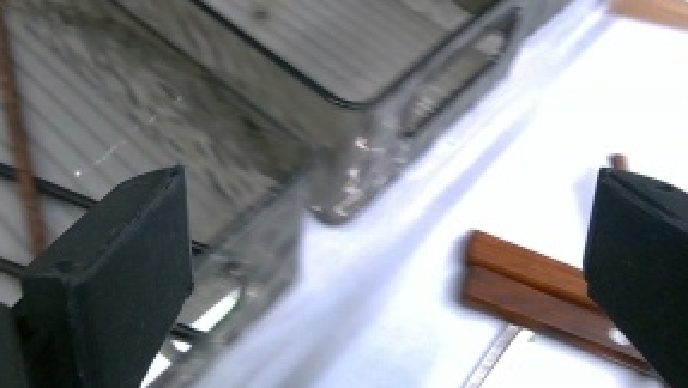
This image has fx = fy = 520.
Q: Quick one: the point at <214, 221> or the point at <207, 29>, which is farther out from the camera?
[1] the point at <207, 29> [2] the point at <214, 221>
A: 2
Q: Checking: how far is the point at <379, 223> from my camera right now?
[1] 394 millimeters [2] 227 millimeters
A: 2
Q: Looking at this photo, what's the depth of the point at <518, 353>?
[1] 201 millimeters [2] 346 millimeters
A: 1
